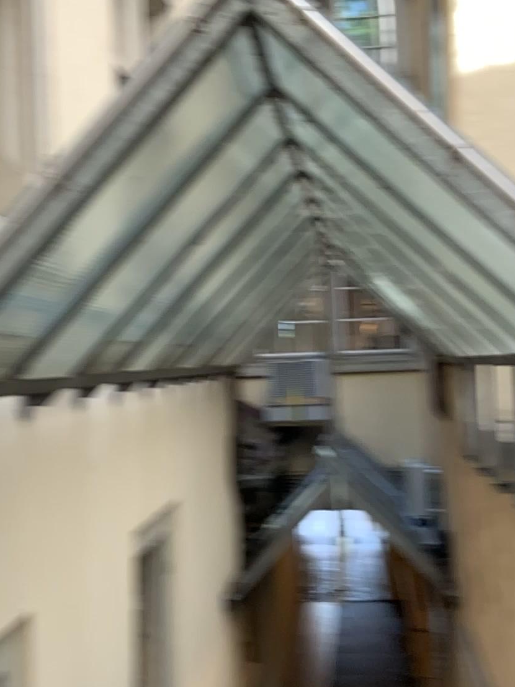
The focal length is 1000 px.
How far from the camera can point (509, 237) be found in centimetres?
202

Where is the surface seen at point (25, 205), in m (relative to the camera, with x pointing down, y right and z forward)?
(-0.30, -0.51, 2.21)

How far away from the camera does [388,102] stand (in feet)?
6.65

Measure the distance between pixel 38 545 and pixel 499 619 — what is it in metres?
2.08

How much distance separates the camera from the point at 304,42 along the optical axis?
6.77 feet

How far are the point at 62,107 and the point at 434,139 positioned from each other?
233cm

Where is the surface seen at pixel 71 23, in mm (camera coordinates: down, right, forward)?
(-1312, -761, 4128)

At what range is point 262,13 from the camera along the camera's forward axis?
2.07 m

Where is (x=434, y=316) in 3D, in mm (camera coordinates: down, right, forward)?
(-100, 660, 3702)

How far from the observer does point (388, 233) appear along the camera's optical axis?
3.25m

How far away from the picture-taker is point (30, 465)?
3.46 meters

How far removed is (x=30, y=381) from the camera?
2.92 metres

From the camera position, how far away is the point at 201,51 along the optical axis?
211cm

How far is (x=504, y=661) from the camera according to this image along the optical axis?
425 centimetres
